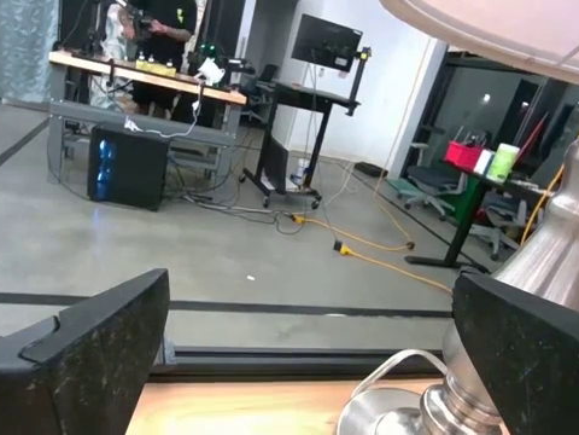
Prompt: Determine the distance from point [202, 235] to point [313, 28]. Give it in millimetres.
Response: 1528mm.

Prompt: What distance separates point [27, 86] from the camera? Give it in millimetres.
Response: 3640mm.

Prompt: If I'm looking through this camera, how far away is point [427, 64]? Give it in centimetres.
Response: 423cm.

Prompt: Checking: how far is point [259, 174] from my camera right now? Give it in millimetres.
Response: 3425mm.

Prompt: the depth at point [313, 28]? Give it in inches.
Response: 102in.

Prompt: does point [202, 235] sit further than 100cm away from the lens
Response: Yep.

